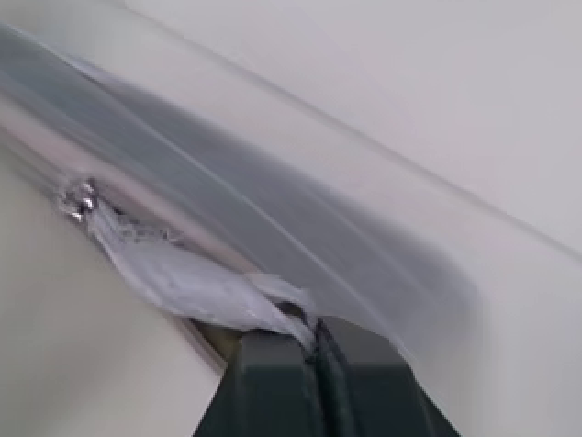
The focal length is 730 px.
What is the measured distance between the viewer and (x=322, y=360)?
7.9 centimetres

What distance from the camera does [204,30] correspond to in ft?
1.025

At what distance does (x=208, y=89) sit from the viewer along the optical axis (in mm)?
290

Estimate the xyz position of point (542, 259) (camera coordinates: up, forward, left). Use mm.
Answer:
(-16, 275, -92)

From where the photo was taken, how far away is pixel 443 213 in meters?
0.277

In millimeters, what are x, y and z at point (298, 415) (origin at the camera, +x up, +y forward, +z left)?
(-19, 69, -1)

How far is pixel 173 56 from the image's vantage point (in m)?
0.297

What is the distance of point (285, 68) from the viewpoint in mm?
310

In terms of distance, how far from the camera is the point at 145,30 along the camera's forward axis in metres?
0.303

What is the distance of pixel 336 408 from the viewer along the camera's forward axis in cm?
7.1

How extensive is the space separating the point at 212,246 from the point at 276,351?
0.032 m

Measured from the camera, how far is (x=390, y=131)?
0.301m

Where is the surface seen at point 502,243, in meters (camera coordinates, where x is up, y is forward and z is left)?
(-0.010, 0.274, -0.077)

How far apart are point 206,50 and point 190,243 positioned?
0.693 ft
